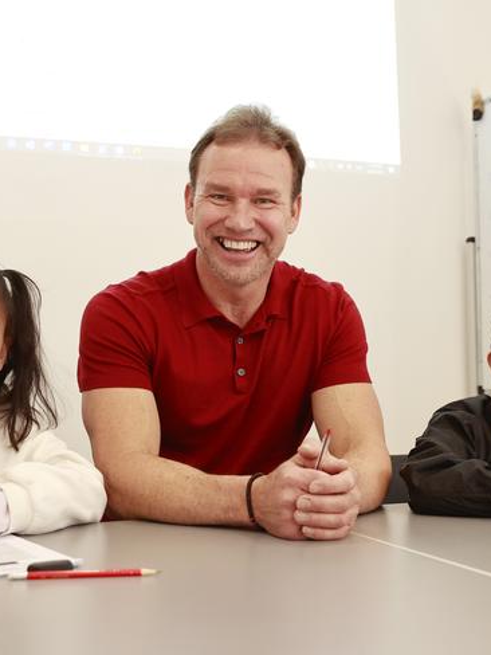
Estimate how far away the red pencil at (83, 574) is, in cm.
93.7
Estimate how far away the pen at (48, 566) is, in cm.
96.4
